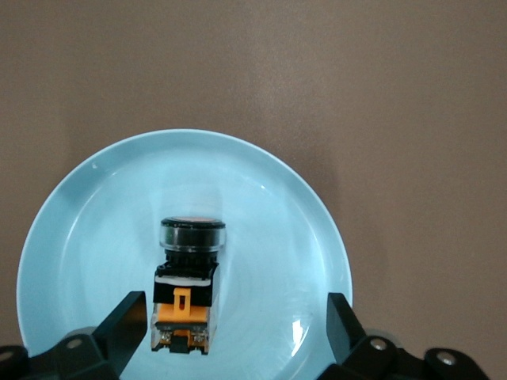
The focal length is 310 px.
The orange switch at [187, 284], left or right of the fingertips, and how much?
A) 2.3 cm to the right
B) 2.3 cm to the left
B) 2.3 cm to the left
